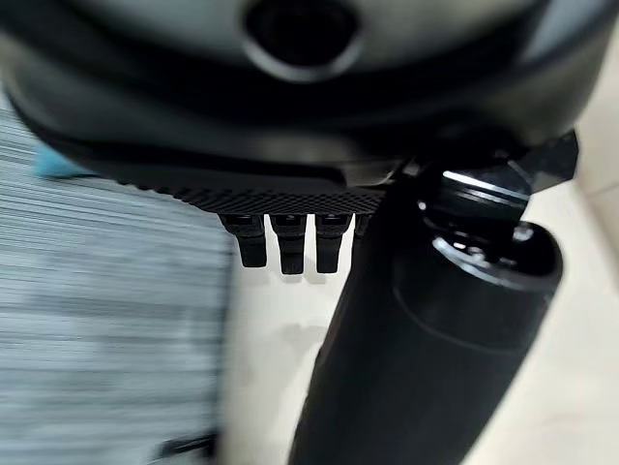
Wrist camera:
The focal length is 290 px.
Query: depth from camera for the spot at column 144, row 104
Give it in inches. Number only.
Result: 2.0
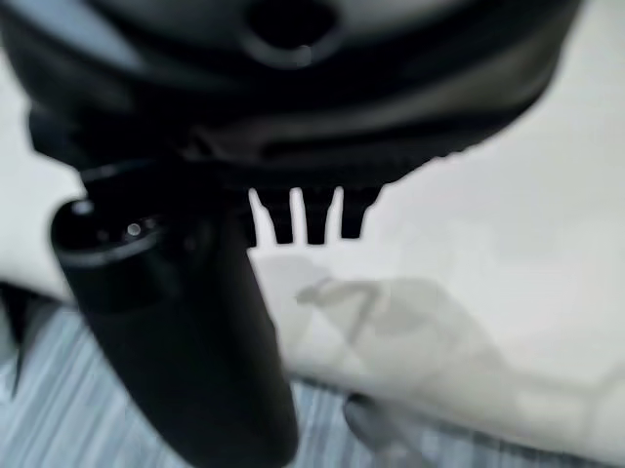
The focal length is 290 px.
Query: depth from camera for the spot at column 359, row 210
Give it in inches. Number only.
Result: 5.0
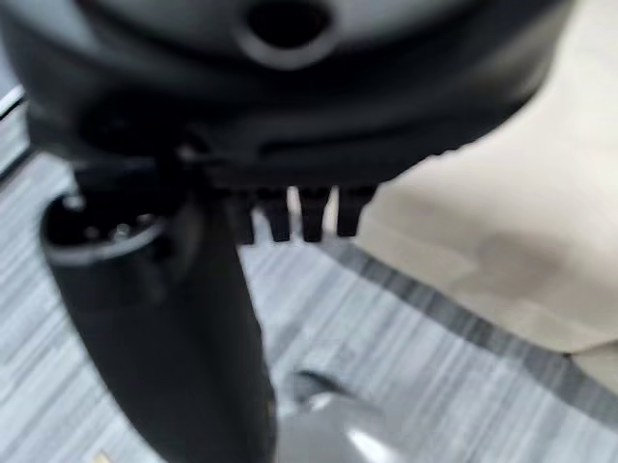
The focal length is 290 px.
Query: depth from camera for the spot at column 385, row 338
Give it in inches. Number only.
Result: 23.2
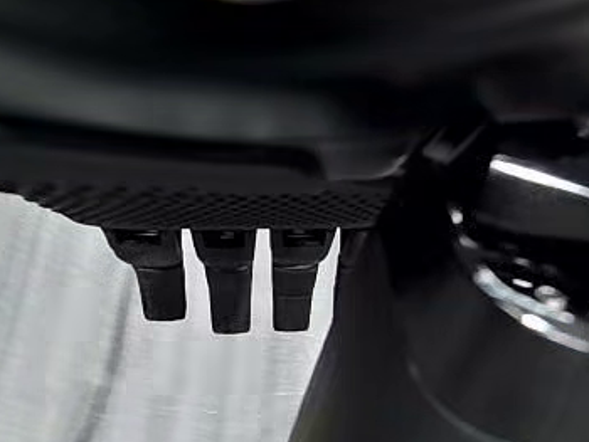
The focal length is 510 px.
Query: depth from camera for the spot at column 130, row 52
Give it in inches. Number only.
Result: 1.8
